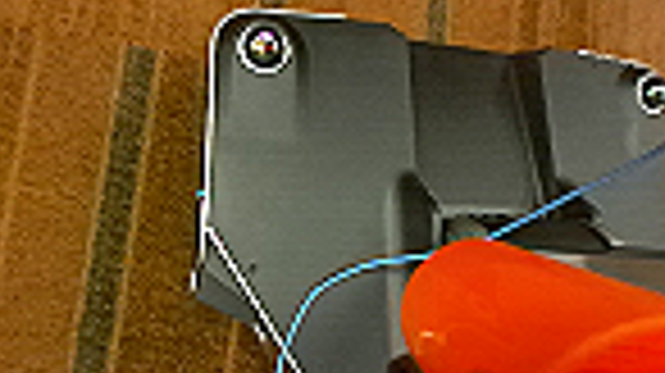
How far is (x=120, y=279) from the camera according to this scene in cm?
65.6

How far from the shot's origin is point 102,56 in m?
0.677

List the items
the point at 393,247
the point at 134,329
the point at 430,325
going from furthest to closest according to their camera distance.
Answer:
the point at 134,329
the point at 393,247
the point at 430,325

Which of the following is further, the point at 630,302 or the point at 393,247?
the point at 393,247

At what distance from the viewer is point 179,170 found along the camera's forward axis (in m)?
0.687

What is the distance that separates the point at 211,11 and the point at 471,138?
0.493 m

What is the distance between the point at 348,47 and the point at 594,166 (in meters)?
0.353

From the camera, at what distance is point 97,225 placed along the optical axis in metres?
0.656

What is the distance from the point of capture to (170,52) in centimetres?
70.0

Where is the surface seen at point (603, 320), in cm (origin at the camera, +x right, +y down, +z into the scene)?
(7.2, 3.6, 10.6)

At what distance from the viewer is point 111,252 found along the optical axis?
2.153 feet

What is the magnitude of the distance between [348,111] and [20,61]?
54.5 cm

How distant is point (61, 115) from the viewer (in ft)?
2.159

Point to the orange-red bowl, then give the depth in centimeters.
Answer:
(557, 316), 11.5 centimeters

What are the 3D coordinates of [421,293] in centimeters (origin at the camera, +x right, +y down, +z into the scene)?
(3.8, 4.6, 17.3)

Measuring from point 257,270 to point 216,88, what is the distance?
0.624ft

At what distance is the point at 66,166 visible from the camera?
654 millimetres

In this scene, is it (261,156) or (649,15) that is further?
(649,15)
